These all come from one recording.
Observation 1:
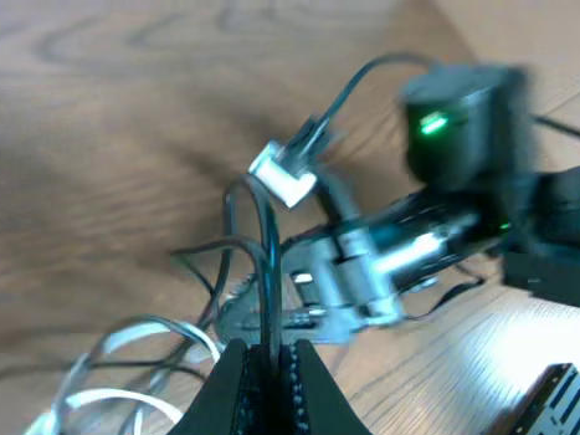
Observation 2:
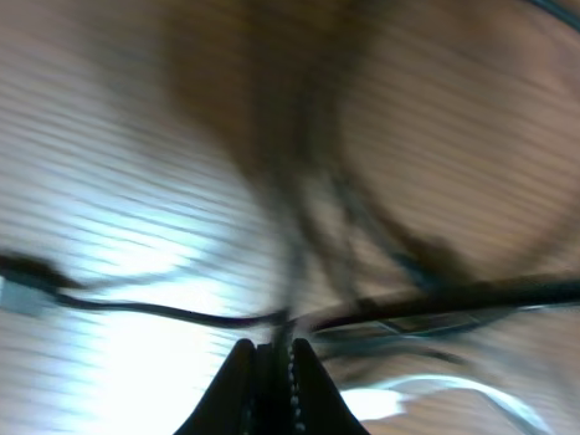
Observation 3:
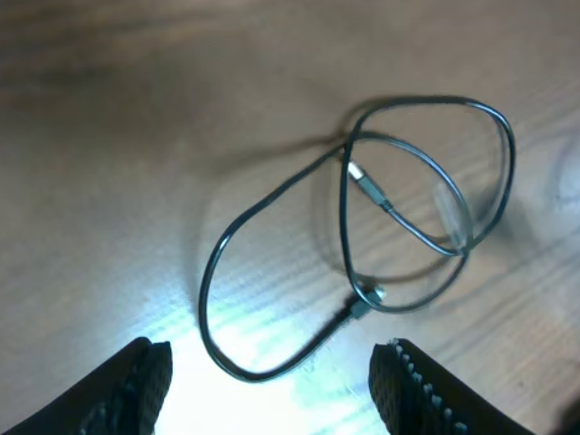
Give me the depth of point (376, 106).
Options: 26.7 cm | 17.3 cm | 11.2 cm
26.7 cm
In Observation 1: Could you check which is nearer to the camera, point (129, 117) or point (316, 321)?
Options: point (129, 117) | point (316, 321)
point (316, 321)
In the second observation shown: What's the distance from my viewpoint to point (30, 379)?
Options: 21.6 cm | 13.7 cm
13.7 cm
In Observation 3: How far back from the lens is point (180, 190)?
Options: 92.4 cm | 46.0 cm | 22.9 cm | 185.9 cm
22.9 cm
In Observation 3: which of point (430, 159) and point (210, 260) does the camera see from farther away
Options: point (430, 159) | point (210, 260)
point (430, 159)
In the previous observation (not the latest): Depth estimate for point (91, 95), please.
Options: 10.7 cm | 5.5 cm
10.7 cm
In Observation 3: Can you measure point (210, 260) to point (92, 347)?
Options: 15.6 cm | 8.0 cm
8.0 cm
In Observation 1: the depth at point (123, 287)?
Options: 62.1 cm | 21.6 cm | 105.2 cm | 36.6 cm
36.6 cm
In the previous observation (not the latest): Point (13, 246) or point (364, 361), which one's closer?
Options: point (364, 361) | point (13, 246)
point (13, 246)
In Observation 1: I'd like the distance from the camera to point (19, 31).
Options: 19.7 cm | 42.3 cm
42.3 cm
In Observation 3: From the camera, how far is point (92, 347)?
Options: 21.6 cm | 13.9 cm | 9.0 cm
21.6 cm
